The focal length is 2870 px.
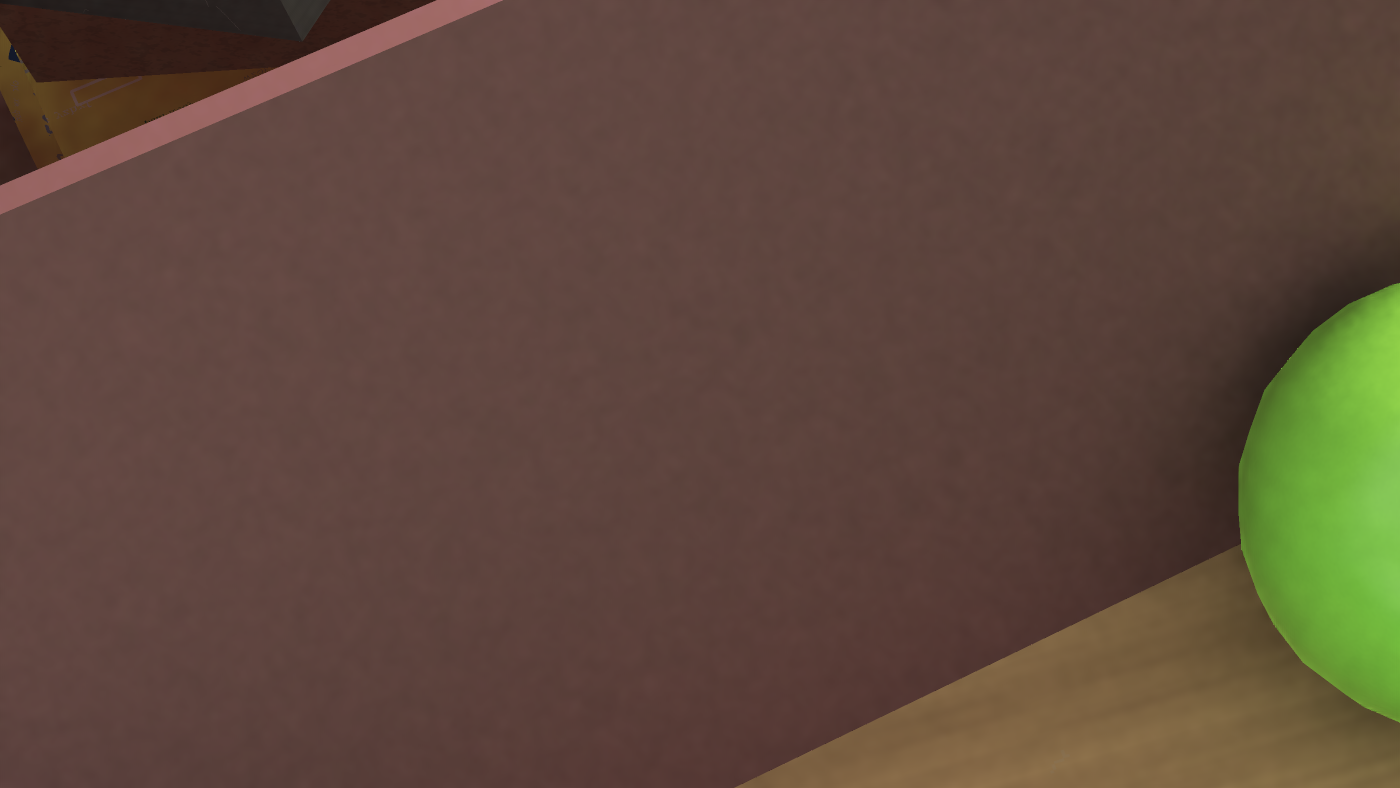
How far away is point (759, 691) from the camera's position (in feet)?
1.553

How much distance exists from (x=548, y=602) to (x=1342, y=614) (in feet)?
0.396

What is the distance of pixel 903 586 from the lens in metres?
0.472

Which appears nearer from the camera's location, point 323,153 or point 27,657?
point 323,153

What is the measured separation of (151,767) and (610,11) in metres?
0.137

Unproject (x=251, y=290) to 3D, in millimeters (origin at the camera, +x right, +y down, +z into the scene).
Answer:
(-59, -14, 379)

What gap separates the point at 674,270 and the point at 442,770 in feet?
0.318

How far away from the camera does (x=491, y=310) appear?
399 mm

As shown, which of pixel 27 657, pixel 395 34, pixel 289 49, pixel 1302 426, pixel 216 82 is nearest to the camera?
pixel 395 34

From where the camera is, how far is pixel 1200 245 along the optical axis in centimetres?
45.0

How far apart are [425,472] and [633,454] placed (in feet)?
0.109

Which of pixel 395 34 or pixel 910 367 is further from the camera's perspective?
pixel 910 367

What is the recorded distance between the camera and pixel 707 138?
39.5 cm

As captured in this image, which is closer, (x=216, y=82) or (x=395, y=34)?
(x=395, y=34)

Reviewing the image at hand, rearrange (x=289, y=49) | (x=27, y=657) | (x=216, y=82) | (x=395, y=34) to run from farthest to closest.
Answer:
(x=216, y=82) > (x=289, y=49) > (x=27, y=657) > (x=395, y=34)

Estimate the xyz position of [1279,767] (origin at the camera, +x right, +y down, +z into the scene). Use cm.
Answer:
(9.5, 6.1, 46.8)

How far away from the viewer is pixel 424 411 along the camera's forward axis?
40.5 cm

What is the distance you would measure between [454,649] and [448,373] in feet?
0.179

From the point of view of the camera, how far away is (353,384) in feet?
1.301

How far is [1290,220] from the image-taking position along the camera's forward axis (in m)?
0.455

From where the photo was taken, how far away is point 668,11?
1.244 ft

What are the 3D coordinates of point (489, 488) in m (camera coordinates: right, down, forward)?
(-0.031, 0.014, 0.420)

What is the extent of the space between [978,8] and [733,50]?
0.038 meters
